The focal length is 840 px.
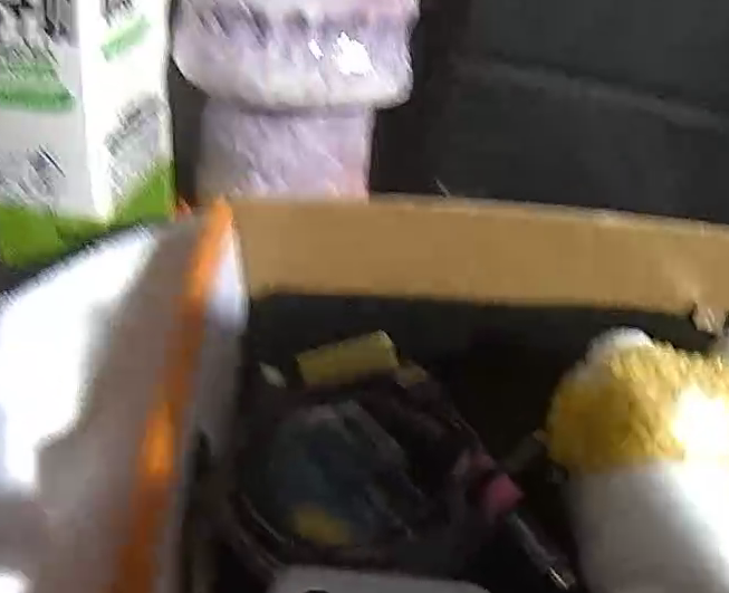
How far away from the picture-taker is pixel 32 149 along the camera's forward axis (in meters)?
0.36

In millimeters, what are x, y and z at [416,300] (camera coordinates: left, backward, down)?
(-19, -310, 2)

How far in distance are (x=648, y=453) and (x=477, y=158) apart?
187 millimetres

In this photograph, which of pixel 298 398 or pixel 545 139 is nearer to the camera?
pixel 298 398

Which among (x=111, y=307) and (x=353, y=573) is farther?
(x=111, y=307)

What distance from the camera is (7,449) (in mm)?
241

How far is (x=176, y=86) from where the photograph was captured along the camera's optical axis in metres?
0.42

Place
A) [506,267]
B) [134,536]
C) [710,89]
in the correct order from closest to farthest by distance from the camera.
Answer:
[134,536] → [506,267] → [710,89]

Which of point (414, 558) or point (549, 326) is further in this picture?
point (549, 326)

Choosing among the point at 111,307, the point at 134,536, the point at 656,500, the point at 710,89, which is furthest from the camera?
the point at 710,89

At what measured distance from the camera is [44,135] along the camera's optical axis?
1.168ft

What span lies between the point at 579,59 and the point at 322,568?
0.24m

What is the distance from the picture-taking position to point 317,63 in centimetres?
36.4

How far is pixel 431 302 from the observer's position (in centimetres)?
31.0

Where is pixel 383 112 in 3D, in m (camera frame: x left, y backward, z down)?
(-0.007, -0.418, -0.093)

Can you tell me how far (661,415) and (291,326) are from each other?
13.6 centimetres

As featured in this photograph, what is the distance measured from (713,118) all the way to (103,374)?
0.27m

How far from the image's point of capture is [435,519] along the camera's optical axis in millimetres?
242

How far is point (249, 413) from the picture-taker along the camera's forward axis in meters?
0.28

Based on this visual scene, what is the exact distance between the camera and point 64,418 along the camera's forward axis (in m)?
0.25

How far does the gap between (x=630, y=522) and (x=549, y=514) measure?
0.03 m

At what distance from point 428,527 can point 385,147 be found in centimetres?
23.7

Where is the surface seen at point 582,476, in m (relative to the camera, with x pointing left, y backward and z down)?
(-0.064, -0.238, 0.053)
